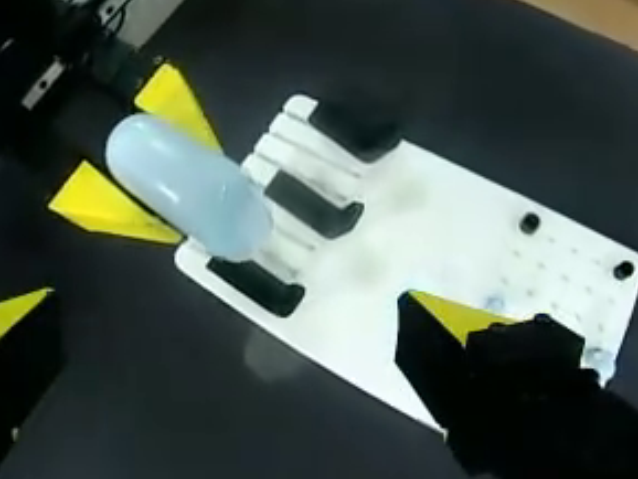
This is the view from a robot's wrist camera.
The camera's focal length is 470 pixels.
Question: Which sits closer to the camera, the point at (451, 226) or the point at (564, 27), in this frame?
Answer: the point at (451, 226)

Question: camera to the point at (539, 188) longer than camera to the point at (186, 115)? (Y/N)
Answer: Y

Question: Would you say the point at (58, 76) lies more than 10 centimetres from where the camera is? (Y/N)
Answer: Y

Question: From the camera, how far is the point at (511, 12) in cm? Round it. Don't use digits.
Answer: thirty-six centimetres

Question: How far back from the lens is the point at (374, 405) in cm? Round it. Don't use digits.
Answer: twenty-seven centimetres

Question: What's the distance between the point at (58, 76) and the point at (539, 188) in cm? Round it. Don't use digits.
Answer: thirty centimetres

